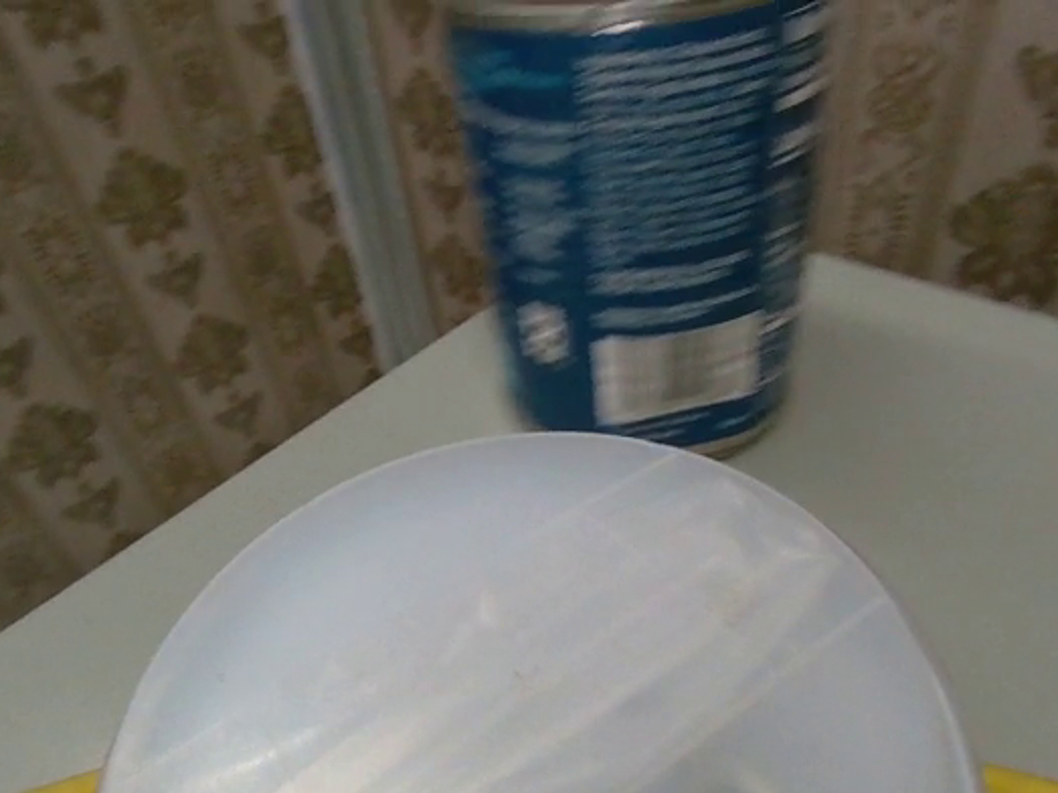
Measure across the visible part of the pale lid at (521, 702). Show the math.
Actual size ≈ 7.3 cm
Edge pixels: (132, 702), (949, 702)
Apparent size = 949 - 132 = 817 px
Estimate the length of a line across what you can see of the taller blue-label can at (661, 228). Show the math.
Actual size ≈ 7.3 cm
Edge pixels: (484, 228), (808, 228)
Apparent size = 808 - 484 = 324 px
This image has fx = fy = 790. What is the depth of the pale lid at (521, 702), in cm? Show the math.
Depth = focal length * actual size / apparent size = 790 * 7.3 / 817 = 7.1 cm
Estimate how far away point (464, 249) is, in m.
0.681
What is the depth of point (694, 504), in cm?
8.2
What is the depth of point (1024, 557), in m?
0.175
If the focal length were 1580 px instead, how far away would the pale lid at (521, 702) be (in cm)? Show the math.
Depth = focal length * actual size / apparent size = 1580 * 7.3 / 817 = 14.1 cm
